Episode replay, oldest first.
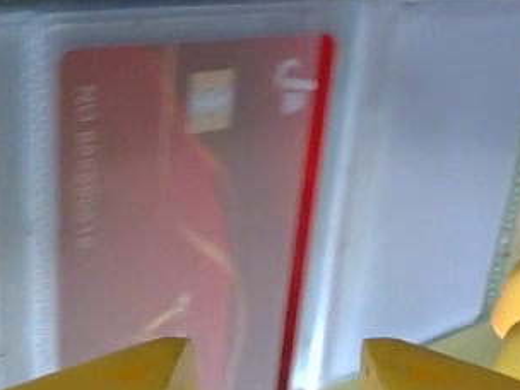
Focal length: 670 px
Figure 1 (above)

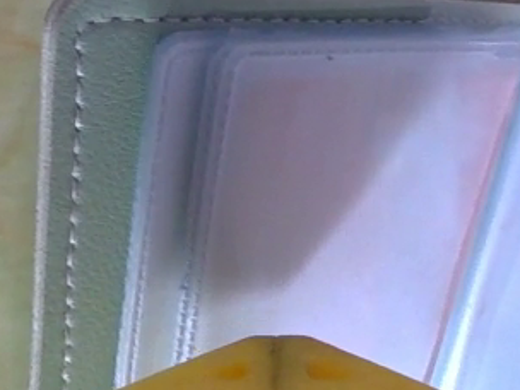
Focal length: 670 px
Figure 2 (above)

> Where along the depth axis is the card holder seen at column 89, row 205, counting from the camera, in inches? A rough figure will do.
3 inches
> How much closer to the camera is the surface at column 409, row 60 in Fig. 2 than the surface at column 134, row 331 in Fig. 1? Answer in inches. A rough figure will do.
1 inch
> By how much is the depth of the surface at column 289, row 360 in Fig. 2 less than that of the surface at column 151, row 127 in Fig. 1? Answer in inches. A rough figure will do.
1 inch
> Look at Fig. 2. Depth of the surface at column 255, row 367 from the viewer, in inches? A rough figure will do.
3 inches
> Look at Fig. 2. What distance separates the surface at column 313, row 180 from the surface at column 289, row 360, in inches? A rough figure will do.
1 inch
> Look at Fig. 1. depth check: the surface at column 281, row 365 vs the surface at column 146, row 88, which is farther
The surface at column 281, row 365
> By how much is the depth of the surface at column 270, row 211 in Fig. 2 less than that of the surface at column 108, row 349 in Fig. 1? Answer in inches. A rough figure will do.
1 inch
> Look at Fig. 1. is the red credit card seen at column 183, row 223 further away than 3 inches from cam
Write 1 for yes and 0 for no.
1
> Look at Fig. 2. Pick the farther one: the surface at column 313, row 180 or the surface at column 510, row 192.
The surface at column 510, row 192
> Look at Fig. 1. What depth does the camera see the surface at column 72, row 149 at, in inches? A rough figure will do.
4 inches
